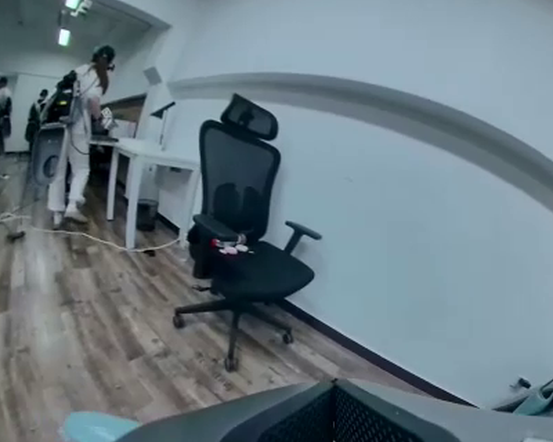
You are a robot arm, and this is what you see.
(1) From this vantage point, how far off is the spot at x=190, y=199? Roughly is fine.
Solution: Approx. 2.01 meters.
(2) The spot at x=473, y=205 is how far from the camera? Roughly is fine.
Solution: Approx. 0.76 meters.
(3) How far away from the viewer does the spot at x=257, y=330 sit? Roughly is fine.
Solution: Approx. 1.16 meters.
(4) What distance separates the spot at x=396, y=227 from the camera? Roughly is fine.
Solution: Approx. 1.00 meters.
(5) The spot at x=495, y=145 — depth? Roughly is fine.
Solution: Approx. 0.70 meters.
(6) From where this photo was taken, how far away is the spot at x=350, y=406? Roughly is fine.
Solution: Approx. 0.07 meters.
